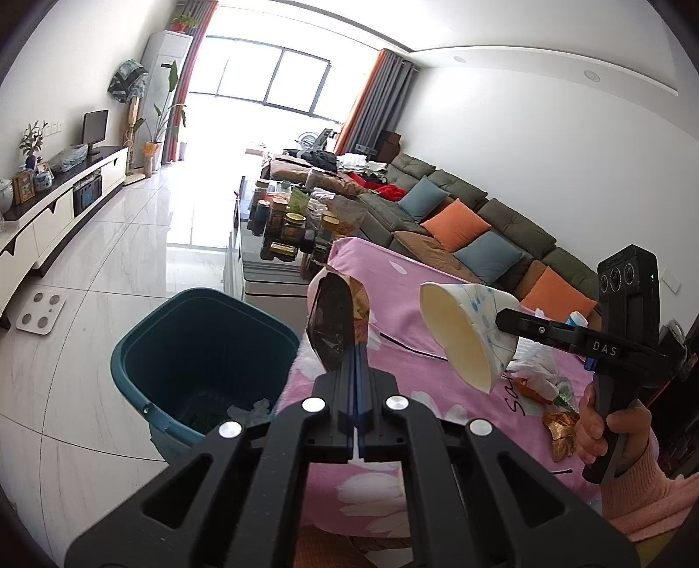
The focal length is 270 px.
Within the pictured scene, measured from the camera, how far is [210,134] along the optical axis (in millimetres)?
3473

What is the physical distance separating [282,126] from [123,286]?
3.992 metres

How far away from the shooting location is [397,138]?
3.146m

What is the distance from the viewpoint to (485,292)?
0.641 ft

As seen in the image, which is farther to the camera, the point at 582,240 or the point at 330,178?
the point at 330,178

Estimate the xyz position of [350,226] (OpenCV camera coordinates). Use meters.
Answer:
(-0.014, -0.236, 1.171)

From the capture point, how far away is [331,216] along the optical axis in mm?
1103

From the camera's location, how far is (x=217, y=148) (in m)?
3.580

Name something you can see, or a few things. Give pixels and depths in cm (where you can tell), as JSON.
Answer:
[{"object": "pink-clothed table", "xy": [420, 279]}, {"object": "cup", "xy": [463, 332]}, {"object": "scale", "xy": [42, 312]}, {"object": "sofa", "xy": [515, 227], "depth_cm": 165.8}, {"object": "teal bin", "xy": [144, 350], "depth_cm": 24.9}]

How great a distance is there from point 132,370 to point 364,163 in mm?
2982

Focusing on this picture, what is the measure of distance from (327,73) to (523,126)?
11.579ft

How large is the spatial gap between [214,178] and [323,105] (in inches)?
102.49

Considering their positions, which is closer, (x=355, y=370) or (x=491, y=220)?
(x=355, y=370)

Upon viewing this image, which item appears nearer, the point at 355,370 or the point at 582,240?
the point at 355,370

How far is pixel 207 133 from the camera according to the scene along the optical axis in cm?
343.6

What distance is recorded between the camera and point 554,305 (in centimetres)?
121.1

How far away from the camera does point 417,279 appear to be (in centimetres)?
45.5

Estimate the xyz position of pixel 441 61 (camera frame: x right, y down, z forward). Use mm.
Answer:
(1090, -2704, 2354)
